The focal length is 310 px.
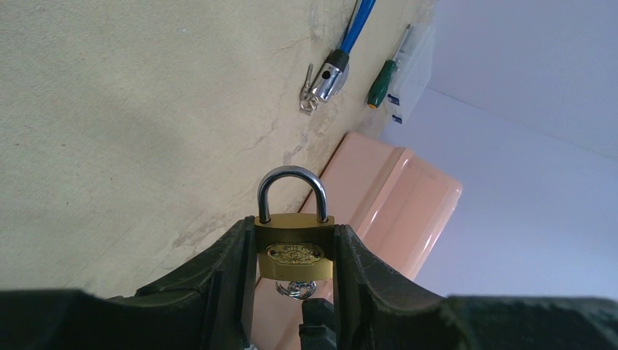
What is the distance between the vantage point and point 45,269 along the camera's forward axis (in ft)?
0.65

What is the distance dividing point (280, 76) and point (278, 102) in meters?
0.03

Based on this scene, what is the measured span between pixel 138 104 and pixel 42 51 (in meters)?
0.06

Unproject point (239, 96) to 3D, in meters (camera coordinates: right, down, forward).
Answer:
(-0.065, -0.071, 0.273)

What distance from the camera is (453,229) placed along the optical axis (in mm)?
726

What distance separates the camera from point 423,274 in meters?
0.71

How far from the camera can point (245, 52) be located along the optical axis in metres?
0.25

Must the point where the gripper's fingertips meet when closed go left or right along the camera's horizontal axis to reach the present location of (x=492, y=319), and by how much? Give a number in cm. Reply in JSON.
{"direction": "right", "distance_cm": 2.6}

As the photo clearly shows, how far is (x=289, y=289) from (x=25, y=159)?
150 millimetres

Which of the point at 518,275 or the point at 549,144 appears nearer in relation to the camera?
the point at 518,275

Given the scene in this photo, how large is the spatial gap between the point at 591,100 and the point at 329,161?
0.54 m

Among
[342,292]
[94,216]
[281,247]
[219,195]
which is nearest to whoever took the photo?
[342,292]

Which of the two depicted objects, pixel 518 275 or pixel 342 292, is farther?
pixel 518 275

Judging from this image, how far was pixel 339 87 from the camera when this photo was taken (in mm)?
418

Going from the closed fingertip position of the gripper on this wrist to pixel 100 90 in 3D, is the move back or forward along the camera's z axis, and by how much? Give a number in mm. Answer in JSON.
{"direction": "forward", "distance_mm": 24}

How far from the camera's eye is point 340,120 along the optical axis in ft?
1.65

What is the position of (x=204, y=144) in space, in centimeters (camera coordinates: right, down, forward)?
(-9.3, -2.8, 26.5)

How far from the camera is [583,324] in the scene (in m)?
0.03

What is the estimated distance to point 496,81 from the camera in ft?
2.30

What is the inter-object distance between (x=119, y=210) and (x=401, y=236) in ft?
1.26

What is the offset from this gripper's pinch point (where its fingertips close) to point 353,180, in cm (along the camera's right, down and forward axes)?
(7.3, -2.0, 36.8)

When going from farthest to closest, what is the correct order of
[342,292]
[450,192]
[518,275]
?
[518,275] → [450,192] → [342,292]

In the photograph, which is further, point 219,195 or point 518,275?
point 518,275

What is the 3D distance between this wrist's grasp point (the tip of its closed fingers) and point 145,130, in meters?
0.13

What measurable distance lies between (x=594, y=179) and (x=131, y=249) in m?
0.90

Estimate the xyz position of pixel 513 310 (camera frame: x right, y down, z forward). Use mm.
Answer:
(21, 14, 32)

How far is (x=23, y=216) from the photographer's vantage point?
0.17 metres
